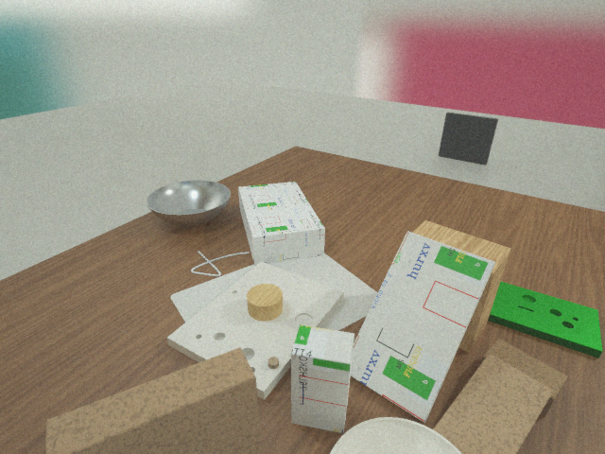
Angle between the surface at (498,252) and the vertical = 90 degrees
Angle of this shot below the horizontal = 30 degrees
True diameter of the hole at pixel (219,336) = 1.6 centimetres
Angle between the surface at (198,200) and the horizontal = 41 degrees
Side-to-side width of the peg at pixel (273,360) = 1.4 centimetres
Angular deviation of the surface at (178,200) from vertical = 46 degrees
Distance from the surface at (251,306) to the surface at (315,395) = 18.2 centimetres
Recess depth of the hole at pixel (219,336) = 0.8 centimetres
